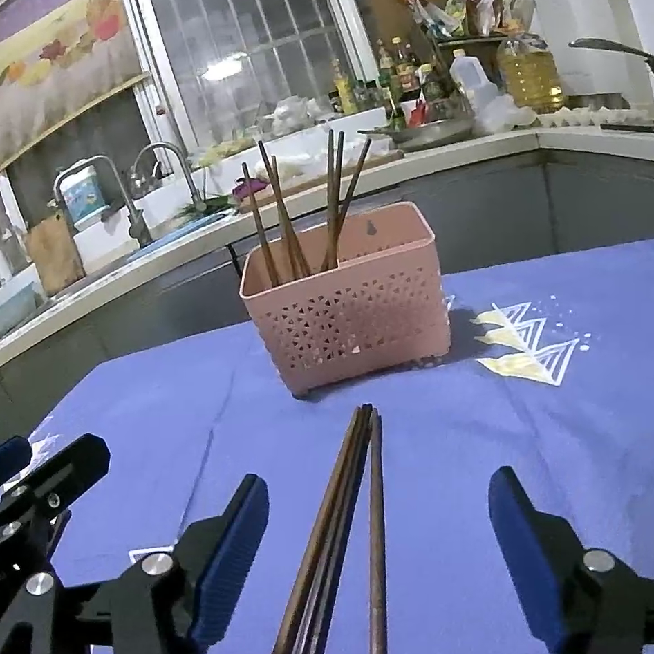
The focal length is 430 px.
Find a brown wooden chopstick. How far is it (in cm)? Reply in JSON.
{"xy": [287, 637], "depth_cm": 19.4}
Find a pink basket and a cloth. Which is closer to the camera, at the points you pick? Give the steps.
Pink basket: pixel (375, 312), depth: about 34.1 cm
Cloth: pixel (609, 375), depth: about 28.9 cm
Comparison: 28.9 < 34.1
Closer to the camera: cloth
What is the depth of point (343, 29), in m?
1.11
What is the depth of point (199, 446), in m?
0.36
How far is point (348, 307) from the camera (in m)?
0.34
